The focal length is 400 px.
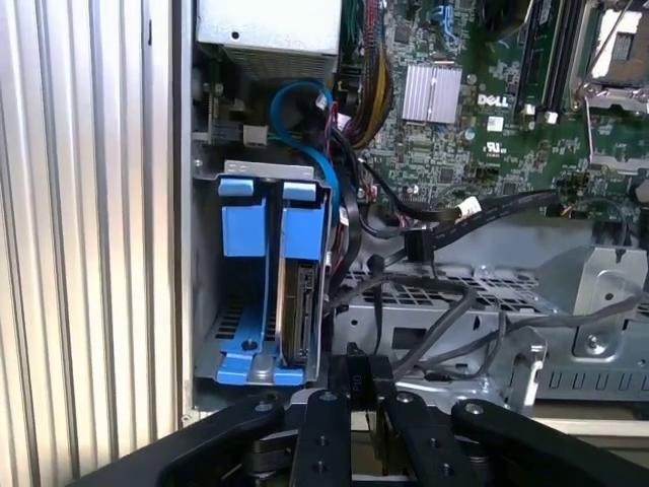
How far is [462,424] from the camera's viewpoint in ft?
0.341

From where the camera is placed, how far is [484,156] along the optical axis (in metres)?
0.338

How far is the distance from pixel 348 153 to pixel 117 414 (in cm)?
34.5

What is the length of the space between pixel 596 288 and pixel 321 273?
0.208 meters

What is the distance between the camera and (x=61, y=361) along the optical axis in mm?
378

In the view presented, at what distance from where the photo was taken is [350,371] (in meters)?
0.149

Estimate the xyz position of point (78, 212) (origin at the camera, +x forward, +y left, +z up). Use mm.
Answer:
(348, 216, 31)

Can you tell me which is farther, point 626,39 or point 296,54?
point 626,39

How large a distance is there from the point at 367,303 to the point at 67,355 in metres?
0.299

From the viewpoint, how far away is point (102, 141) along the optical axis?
1.104 feet

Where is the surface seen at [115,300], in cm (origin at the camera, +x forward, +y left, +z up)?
(36.9, 19.5, -4.9)

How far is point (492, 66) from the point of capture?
1.049 ft

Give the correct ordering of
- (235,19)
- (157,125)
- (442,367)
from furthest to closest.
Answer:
1. (157,125)
2. (442,367)
3. (235,19)

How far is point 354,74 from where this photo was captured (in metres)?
0.307

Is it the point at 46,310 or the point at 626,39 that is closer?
the point at 626,39

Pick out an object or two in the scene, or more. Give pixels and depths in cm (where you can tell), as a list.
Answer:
- blue cable (276, 109)
- board (487, 151): 33.7 cm
- fan bracket (594, 273): 28.3 cm
- power supply (269, 25): 17.4 cm
- disk (299, 310): 22.2 cm

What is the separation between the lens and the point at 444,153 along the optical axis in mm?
335

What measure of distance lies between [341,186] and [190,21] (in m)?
0.118
